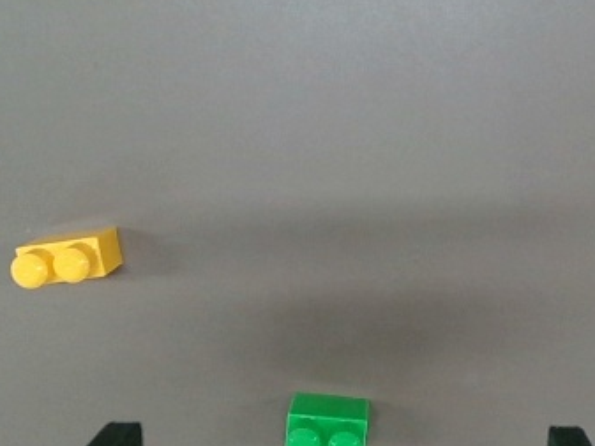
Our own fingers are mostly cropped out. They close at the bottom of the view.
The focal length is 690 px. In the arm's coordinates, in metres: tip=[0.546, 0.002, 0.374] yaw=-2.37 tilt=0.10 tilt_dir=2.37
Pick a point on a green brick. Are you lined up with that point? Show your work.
Green brick: pixel (325, 422)
Spot straight below the gripper: (378, 172)
Error right in the image ≈ -0.044 m
Error up in the image ≈ -0.190 m
Image right, in the arm's axes = (cos(yaw), sin(yaw)) = (cos(-2.37), sin(-2.37)) = (-0.717, -0.697)
Image up, in the arm's axes = (-sin(yaw), cos(yaw)) = (0.697, -0.717)
Move = error right * image right + error up * image up = -0.044 * (-0.717, -0.697) + (-0.190) * (0.697, -0.717) = (-0.101, 0.167) m
Goal = tip + move = (0.546, 0.002) + (-0.101, 0.167) = (0.445, 0.169) m
Distance to move = sqrt((-0.101)^2 + 0.167^2) = 0.195 m
Lined up (within 0.02 m)? 0.195 >= 0.02, so no
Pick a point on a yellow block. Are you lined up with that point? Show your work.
Yellow block: pixel (71, 258)
Spot straight below the gripper: (378, 172)
Error right in the image ≈ -0.223 m
Error up in the image ≈ -0.050 m
Image right, in the arm's axes = (cos(yaw), sin(yaw)) = (cos(-2.37), sin(-2.37)) = (-0.717, -0.697)
Image up, in the arm's axes = (-sin(yaw), cos(yaw)) = (0.697, -0.717)
Move = error right * image right + error up * image up = -0.223 * (-0.717, -0.697) + (-0.050) * (0.697, -0.717) = (0.125, 0.191) m
Goal = tip + move = (0.546, 0.002) + (0.125, 0.191) = (0.671, 0.193) m
Distance to move = sqrt(0.125^2 + 0.191^2) = 0.228 m
Lined up (within 0.02 m)? 0.228 >= 0.02, so no
